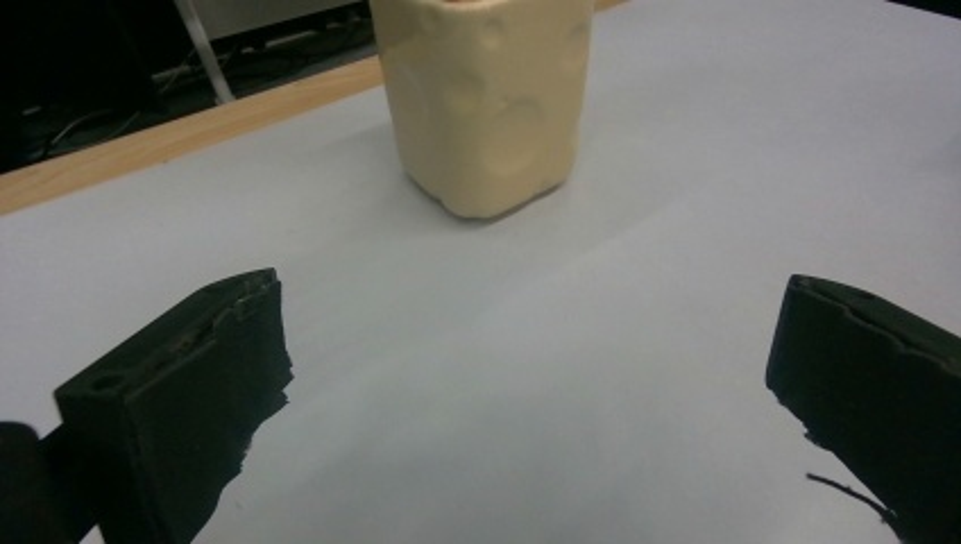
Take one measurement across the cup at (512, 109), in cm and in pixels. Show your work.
Actual size ≈ 9.6 cm
Edges: (390, 109), (581, 109)
Size in pixels = 581 − 390 = 191 px
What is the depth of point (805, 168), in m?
0.287
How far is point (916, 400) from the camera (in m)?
0.065
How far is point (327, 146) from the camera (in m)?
0.324
